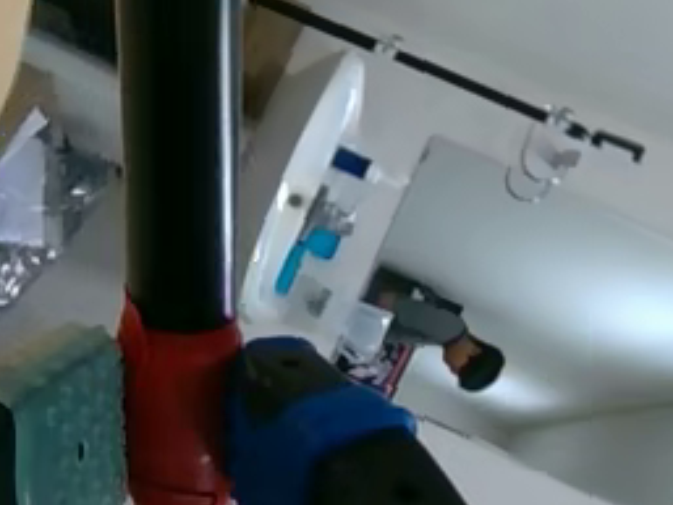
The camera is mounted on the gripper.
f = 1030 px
i need the depth for point x=30, y=317
Answer in feet. Round it.
Answer:
8 feet.
How far does the black rod at x=174, y=35 sit from point x=472, y=108 (feet)? Round it.
Answer:
8 feet.
How much farther from the camera is point x=365, y=286 than the black rod at x=174, y=35 (feet)? Round it.
Answer:
7 feet.
